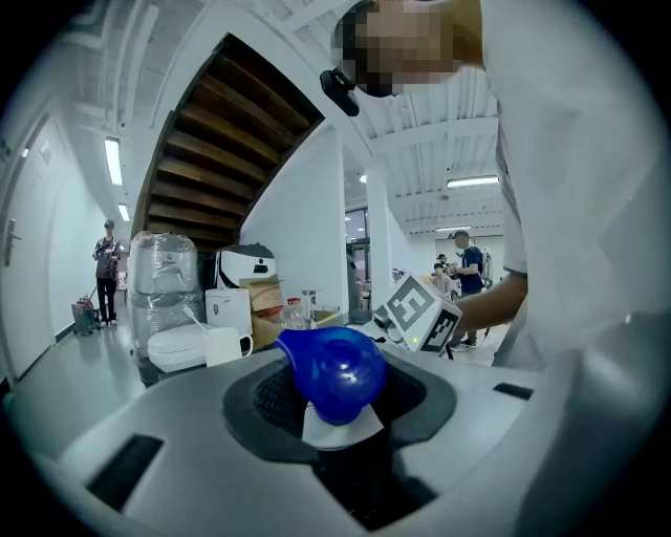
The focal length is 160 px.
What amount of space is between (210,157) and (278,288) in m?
1.441

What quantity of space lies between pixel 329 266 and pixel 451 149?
2.532 metres

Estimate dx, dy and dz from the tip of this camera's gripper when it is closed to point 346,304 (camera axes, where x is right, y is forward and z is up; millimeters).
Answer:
(85, 1306, -297)

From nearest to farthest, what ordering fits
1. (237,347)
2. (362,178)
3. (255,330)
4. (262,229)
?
(237,347)
(255,330)
(262,229)
(362,178)

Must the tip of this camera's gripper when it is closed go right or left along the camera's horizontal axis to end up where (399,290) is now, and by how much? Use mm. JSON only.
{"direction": "right", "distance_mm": 73}

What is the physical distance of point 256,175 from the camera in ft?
5.136

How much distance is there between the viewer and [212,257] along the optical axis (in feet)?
4.431

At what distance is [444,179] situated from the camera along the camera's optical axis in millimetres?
2463

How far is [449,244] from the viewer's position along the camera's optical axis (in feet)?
14.609

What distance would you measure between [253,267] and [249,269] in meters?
0.042

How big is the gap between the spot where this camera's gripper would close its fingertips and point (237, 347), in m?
0.342

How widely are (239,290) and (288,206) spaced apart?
1080 mm

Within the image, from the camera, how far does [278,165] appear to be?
1587 mm

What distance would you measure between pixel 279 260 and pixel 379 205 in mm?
1476

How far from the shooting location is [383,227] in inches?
78.41

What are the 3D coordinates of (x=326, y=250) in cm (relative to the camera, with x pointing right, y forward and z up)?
(-8.7, 139.8, 14.5)

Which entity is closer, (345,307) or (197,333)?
(197,333)

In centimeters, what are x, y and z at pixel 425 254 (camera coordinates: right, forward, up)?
(284.3, 466.9, 38.7)

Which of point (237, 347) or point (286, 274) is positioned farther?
point (286, 274)

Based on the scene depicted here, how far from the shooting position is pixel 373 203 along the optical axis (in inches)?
81.59

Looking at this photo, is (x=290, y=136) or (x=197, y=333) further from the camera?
(x=290, y=136)

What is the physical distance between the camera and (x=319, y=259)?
4.688 ft

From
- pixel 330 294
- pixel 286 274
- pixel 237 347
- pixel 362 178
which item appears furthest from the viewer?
pixel 362 178

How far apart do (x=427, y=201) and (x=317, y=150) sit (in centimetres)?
284.9

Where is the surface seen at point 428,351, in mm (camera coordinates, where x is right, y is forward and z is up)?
(103, 150, -96)

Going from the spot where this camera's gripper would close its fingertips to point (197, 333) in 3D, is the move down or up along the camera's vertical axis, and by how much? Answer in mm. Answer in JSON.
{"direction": "down", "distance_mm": 333}

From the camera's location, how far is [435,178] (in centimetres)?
253.2
